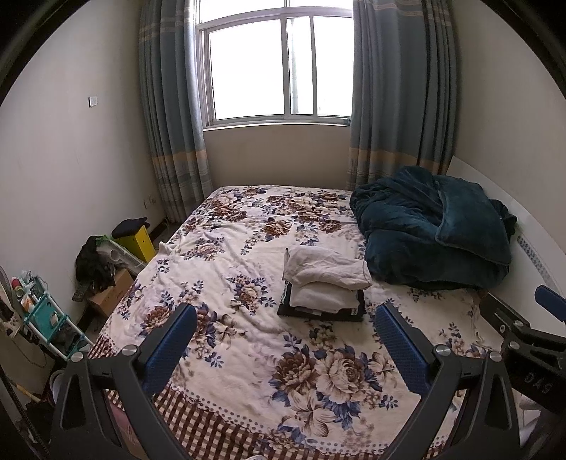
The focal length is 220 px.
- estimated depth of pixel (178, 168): 205.2 cm
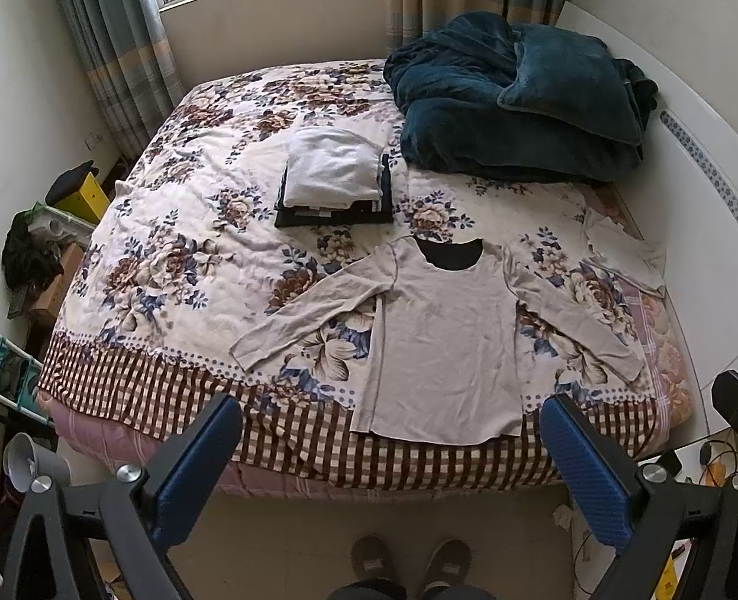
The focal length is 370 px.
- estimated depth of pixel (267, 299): 76.0 cm
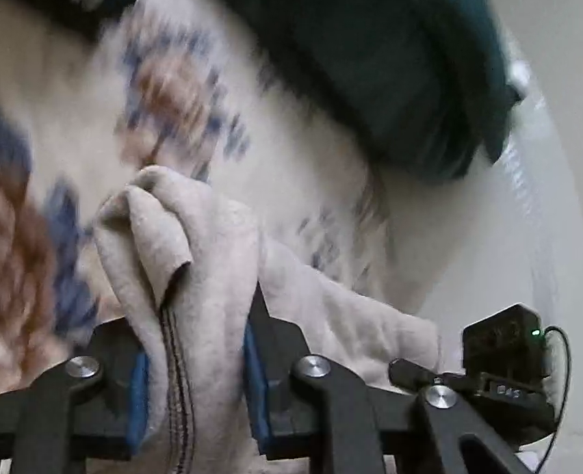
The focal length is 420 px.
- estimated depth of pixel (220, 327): 9.3 cm
